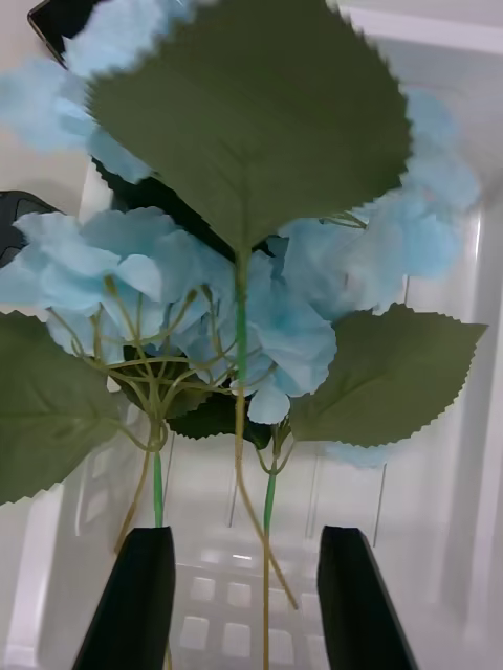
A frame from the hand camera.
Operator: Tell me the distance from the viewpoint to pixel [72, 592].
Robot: 234 millimeters.
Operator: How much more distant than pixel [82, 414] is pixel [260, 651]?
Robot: 46 millimeters.
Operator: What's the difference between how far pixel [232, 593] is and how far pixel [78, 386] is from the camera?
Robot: 94 millimeters.
